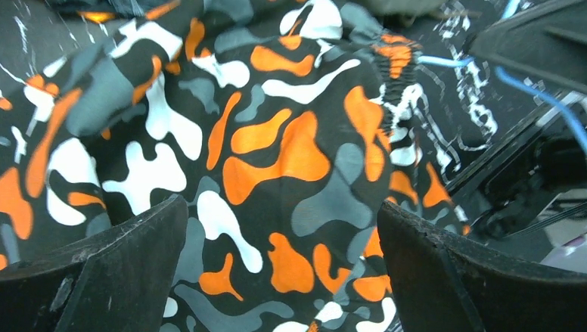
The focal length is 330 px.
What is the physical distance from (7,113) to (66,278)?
169mm

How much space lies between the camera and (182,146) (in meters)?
0.208

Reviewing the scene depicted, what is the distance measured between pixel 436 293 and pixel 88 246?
9.7 centimetres

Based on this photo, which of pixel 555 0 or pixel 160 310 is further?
pixel 555 0

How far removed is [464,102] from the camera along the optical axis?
0.371 m

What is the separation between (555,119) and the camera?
1.345 ft

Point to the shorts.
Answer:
[272, 155]

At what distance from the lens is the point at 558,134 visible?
0.385 meters

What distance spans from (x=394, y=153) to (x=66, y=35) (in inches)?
11.59

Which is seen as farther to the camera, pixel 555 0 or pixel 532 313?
pixel 555 0

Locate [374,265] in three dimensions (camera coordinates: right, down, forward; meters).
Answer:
(0.070, 0.087, 0.286)

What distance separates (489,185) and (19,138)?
1.355ft

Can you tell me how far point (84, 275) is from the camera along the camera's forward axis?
0.073 m

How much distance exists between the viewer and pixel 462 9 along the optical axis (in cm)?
38.6

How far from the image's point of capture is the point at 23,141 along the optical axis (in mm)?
176

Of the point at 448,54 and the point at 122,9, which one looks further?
the point at 448,54

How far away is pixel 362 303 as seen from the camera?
0.273 meters

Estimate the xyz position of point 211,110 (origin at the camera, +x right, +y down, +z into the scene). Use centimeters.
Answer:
(-5.3, -3.6, 21.2)
